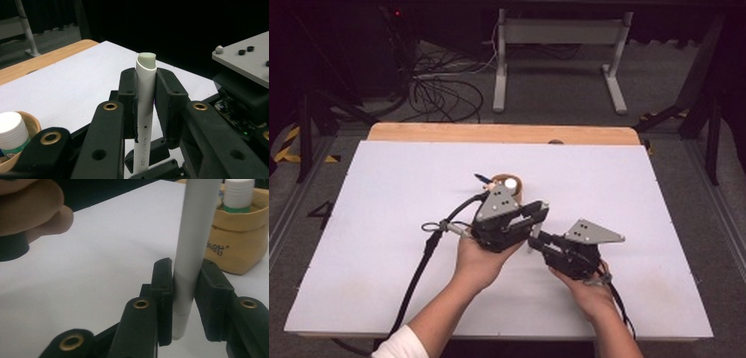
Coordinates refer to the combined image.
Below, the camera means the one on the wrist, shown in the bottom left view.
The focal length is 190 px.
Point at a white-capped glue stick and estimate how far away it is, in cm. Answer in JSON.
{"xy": [238, 189], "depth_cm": 16.8}
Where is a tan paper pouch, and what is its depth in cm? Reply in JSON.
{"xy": [243, 240], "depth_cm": 19.1}
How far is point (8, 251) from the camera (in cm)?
10.9
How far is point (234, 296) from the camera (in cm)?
7.1
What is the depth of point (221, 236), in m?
0.199
